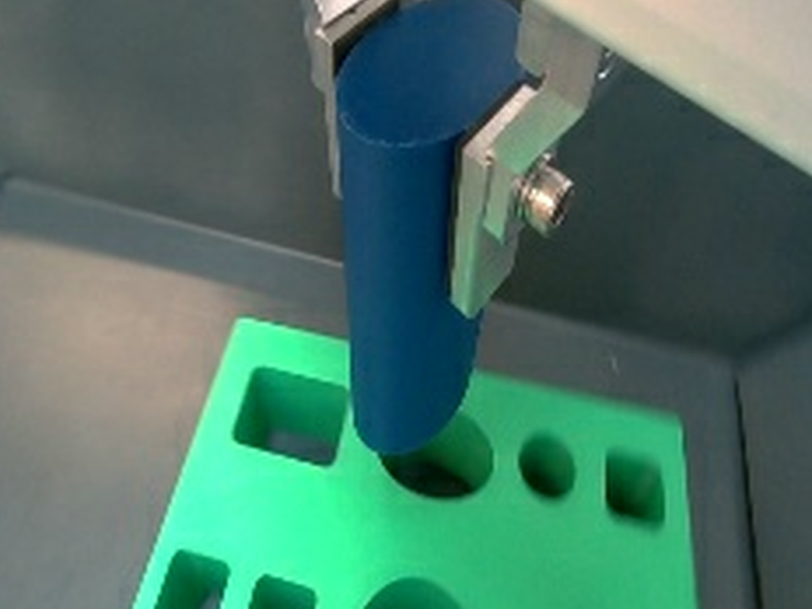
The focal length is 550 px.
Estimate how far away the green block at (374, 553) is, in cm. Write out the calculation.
True span ≈ 23.5 cm
Endpoints: (155, 553), (691, 553)
Span in the image = 691 - 155 = 536 px
Distance from the camera = focal length · true span / span in the image = 550 · 23.5 / 536 = 24.1 cm
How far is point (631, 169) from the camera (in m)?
0.29
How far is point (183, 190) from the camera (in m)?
0.39
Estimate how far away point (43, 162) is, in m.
0.41
